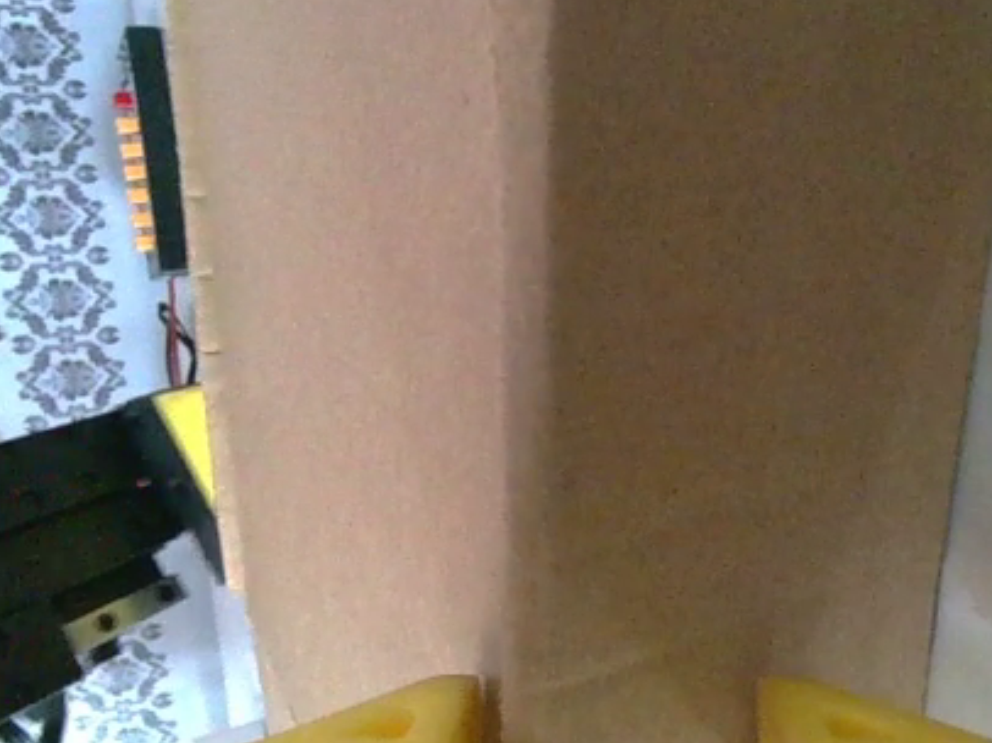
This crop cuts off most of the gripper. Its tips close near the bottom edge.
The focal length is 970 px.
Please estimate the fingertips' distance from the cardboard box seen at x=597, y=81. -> 61 millimetres
